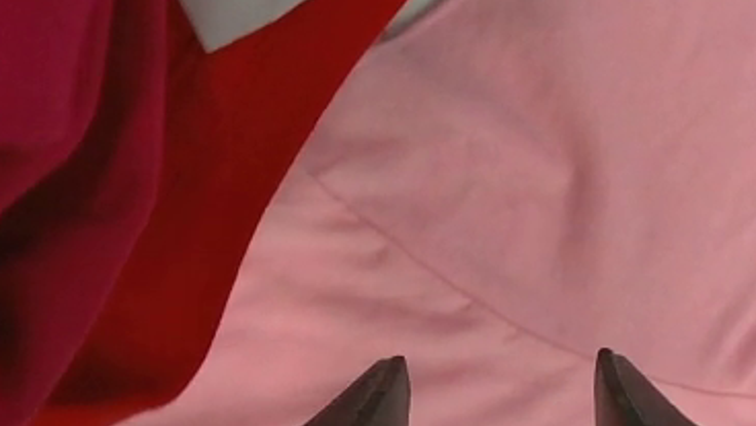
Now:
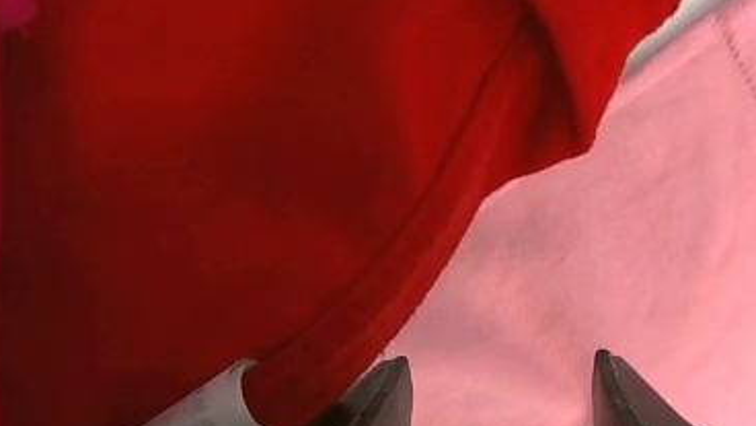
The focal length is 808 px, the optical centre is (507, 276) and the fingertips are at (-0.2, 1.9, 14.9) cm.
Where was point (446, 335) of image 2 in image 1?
[452, 90]
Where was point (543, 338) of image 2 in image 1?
[537, 105]
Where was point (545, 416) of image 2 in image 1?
[536, 179]
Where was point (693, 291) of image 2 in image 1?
[665, 81]
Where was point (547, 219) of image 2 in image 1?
out of view
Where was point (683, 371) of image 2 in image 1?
[656, 154]
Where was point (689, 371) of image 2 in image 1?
[662, 155]
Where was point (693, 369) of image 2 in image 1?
[665, 154]
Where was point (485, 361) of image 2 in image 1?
[486, 115]
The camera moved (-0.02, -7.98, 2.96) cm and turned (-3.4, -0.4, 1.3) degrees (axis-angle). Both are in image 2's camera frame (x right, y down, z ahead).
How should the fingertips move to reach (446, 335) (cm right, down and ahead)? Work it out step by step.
Same point in image 1: (452, 90)
Lens distortion: small
Without the rotation = (452, 90) rotated by (3.4, 0.4, -1.3) degrees = (452, 40)
Parallax in y = 40 - 335 = -295 px
Pixels from centre = 40 - 276 = -236 px
Depth = (focal length × move down - pixels from centre × move ahead) / parallax = (808 × (-7.98) - (-236) × 2.96) / (-295) = (-6447.84 - (-698.56)) / (-295) = -5749.28 / (-295) = 19.5 cm
Right of the camera = (x - centre x) × depth / focal length = (446 - 507) × 19.5 / 808 = -1.5 cm
Down from the camera = (y - centre y) × depth / focal length = (335 - 276) × 19.5 / 808 = 1.4 cm
Offset = (right, down, depth) - fingertips = (-1.5, 1.4, 19.5) - (-0.2, 1.9, 14.9) = (-1.3, -0.5, 4.6) cm
Would the fingertips close on that exact spot? no
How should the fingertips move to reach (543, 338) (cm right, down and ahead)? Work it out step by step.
Same point in image 1: (537, 105)
Lens distortion: small
Without the rotation = (537, 105) rotated by (3.4, 0.4, -1.3) degrees = (539, 53)
Parallax in y = 53 - 338 = -285 px
Pixels from centre = 53 - 276 = -223 px
Depth = (focal length × move down - pixels from centre × move ahead) / parallax = (808 × (-7.98) - (-223) × 2.96) / (-285) = (-6447.84 - (-660.08)) / (-285) = -5787.76 / (-285) = 20.3 cm
Right of the camera = (x - centre x) × depth / focal length = (543 - 507) × 20.3 / 808 = 0.9 cm
Down from the camera = (y - centre y) × depth / focal length = (338 - 276) × 20.3 / 808 = 1.6 cm
Offset = (right, down, depth) - fingertips = (0.9, 1.6, 20.3) - (-0.2, 1.9, 14.9) = (1.1, -0.3, 5.4) cm
Would the fingertips close on that exact spot? no
